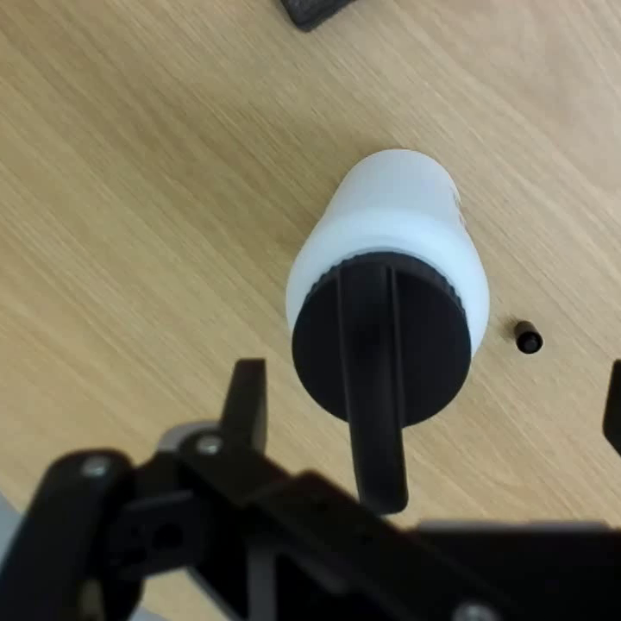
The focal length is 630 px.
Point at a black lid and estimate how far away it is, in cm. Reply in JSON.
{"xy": [381, 339], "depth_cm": 20.4}
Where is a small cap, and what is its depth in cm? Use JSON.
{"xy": [527, 337], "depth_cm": 45.8}
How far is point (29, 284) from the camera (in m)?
0.530
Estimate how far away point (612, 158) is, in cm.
42.6
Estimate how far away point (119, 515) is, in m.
0.101
